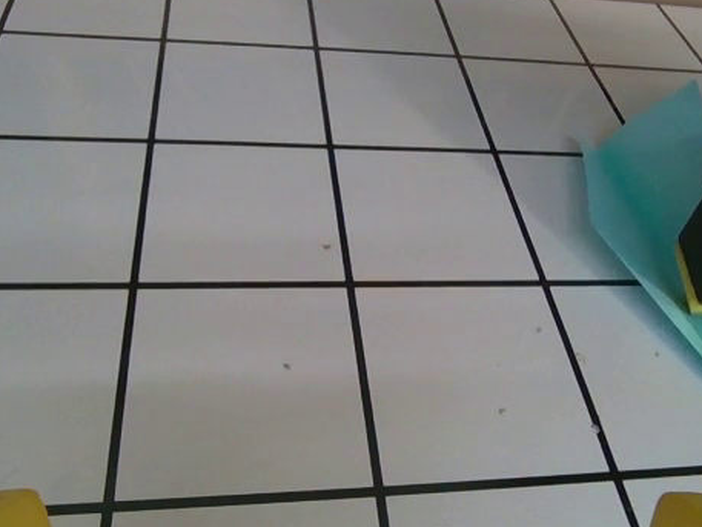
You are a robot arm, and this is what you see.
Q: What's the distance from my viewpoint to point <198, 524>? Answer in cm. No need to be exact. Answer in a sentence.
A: Point <198, 524> lies at roughly 21 centimeters from the camera.
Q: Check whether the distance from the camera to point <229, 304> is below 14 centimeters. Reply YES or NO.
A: NO
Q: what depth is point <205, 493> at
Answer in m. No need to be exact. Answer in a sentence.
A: The camera is separated from point <205, 493> by 0.22 meters.
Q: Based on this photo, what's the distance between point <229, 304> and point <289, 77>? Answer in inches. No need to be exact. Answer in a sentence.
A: The 3D distance between point <229, 304> and point <289, 77> comes to 7 inches.
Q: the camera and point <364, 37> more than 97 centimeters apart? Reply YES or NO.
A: NO
